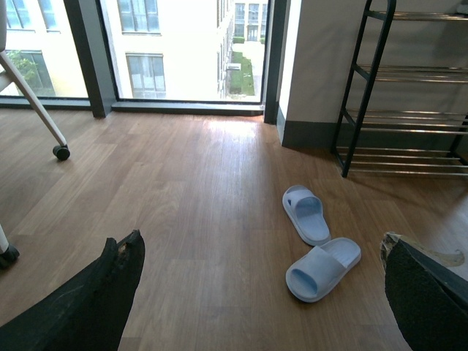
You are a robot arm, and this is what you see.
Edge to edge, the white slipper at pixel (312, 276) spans 0.088 metres.
